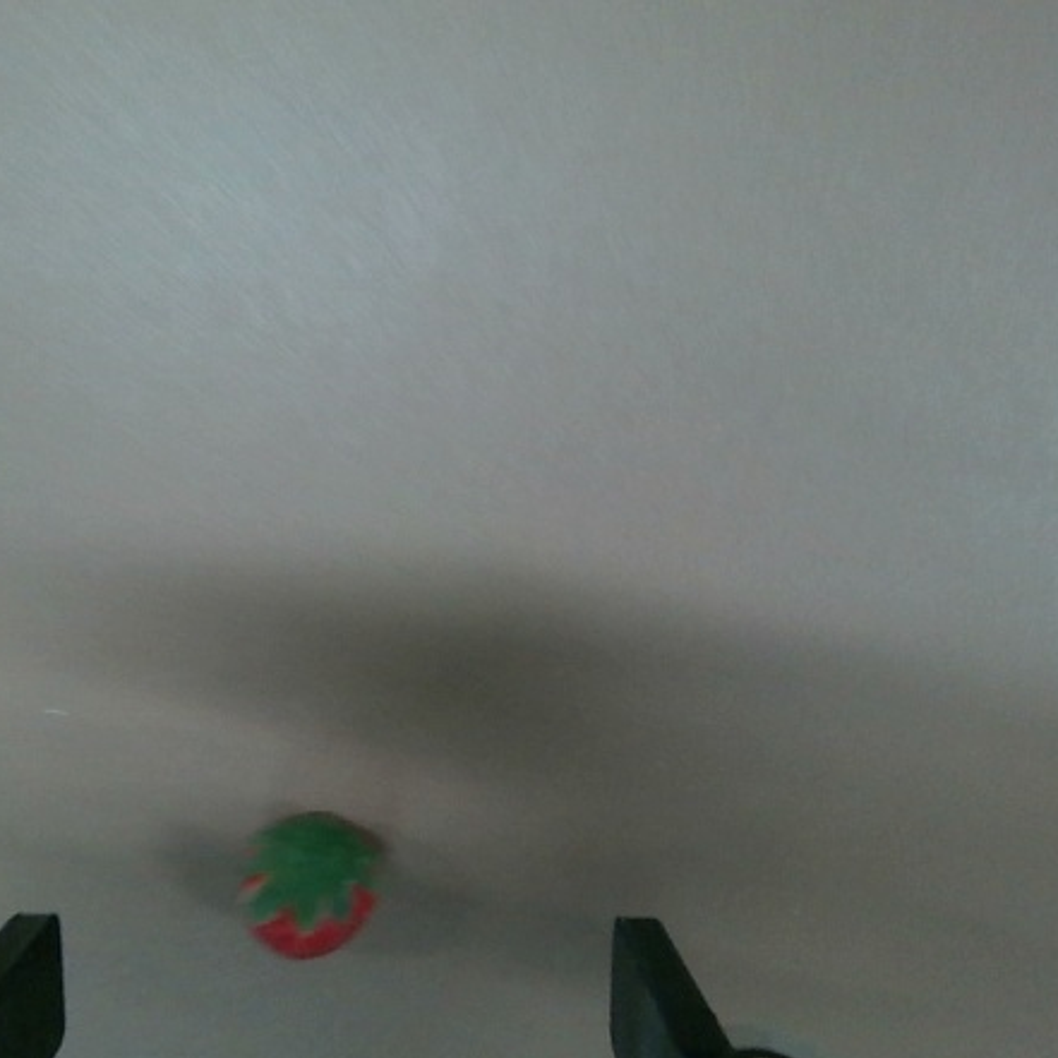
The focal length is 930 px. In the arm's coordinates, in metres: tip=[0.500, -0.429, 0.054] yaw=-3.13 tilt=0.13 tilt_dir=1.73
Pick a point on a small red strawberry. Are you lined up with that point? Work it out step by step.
Small red strawberry: at (310, 884)
Going straight down, the gripper lands at: (350, 794)
Gap right in the image ≈ -0.008 m
Gap up in the image ≈ -0.011 m
Image right, in the arm's axes = (cos(yaw), sin(yaw)) = (cos(-3.13), sin(-3.13)) = (-1.000, -0.012)
Image up, in the arm's axes = (-sin(yaw), cos(yaw)) = (0.012, -1.000)
Move = gap right × image right + gap up × image up = -0.008 × (-1.000, -0.012) + (-0.011) × (0.012, -1.000) = (0.008, 0.011) m
New position = tip + move = (0.500, -0.429) + (0.008, 0.011) = (0.508, -0.418) m
Length of the move = √(0.008² + 0.011²) = 0.014 m
Lined up (within 0.02 m)? 0.014 < 0.02, so yes
